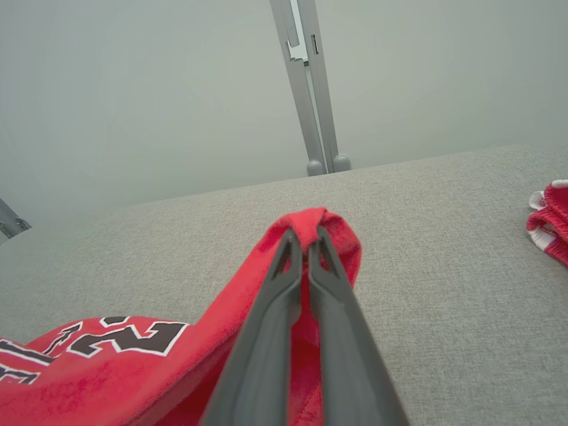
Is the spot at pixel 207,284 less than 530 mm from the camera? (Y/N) Y
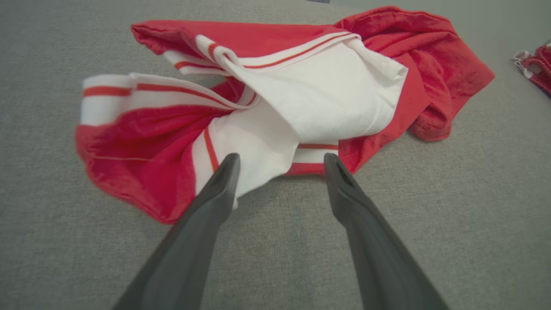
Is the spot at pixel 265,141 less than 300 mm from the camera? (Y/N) Y
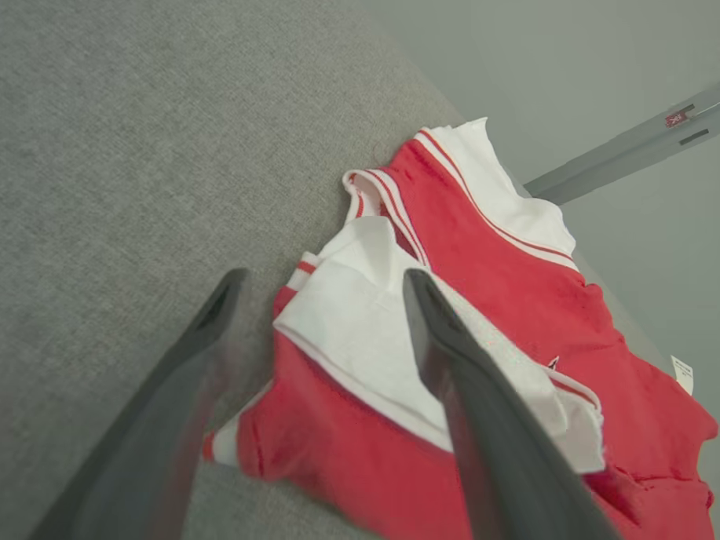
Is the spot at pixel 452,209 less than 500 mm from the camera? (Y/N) Y
